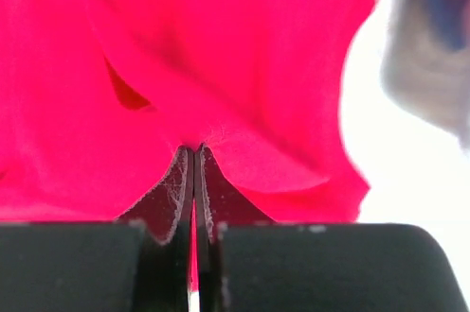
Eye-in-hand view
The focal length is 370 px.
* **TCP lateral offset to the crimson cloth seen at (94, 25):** 0.053 m to the left
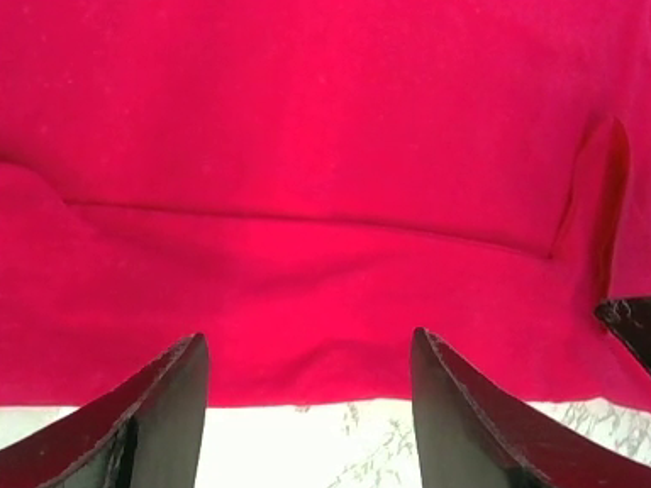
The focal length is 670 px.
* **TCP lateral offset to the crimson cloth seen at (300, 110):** 0.004 m to the left
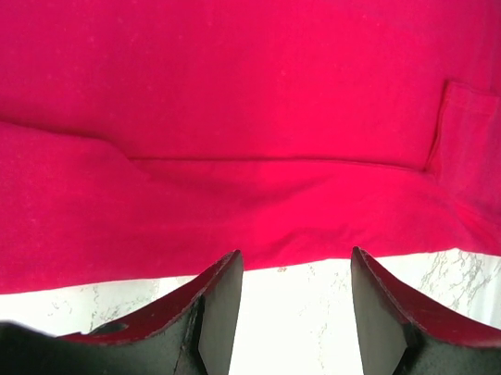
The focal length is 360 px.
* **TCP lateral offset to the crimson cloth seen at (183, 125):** 0.083 m to the left
